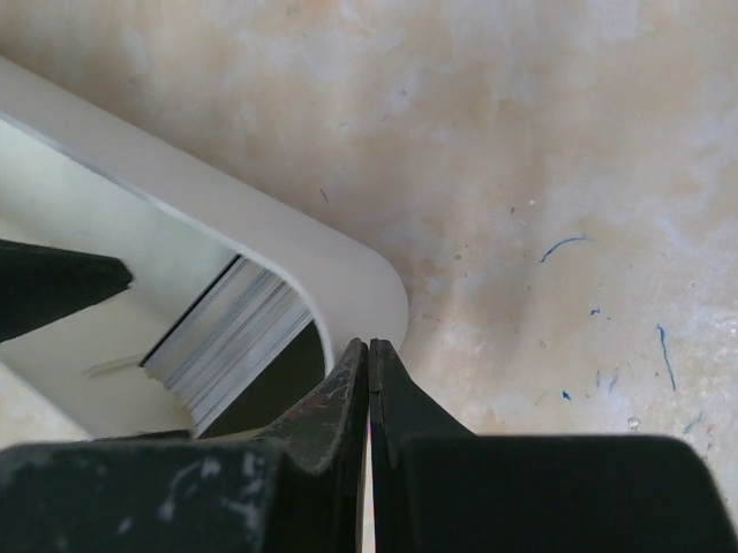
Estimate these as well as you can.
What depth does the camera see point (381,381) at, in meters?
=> 0.107m
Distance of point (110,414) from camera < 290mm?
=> yes
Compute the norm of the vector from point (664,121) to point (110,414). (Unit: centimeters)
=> 24.0cm
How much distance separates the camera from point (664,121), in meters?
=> 0.169m
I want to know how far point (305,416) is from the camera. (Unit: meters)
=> 0.088m
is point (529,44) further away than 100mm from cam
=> yes
